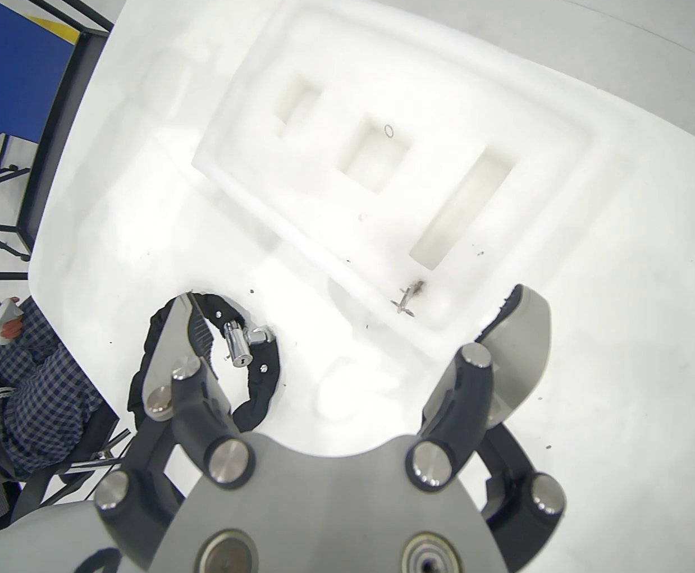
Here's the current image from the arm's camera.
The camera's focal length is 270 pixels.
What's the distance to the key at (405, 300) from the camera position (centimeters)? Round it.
Roughly 21 cm from the viewpoint.

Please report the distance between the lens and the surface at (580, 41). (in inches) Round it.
The camera is 8 in from the surface at (580, 41).

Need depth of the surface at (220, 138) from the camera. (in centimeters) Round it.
About 25 cm from the camera.

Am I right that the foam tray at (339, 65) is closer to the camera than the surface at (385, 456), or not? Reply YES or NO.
NO

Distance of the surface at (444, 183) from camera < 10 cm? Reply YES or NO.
NO

